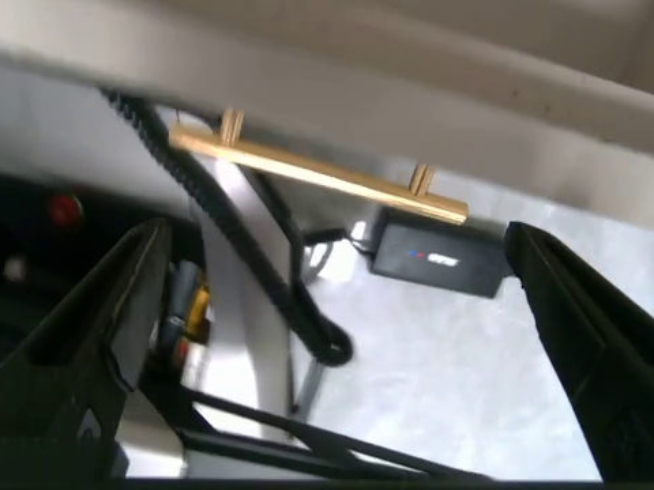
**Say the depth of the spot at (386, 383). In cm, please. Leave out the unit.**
84.5

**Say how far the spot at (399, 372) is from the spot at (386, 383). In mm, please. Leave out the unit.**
35

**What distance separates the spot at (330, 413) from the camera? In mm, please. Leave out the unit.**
878

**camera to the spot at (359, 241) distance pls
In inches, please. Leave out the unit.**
28.4

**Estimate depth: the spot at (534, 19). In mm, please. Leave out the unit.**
251

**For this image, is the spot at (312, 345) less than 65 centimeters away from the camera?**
yes

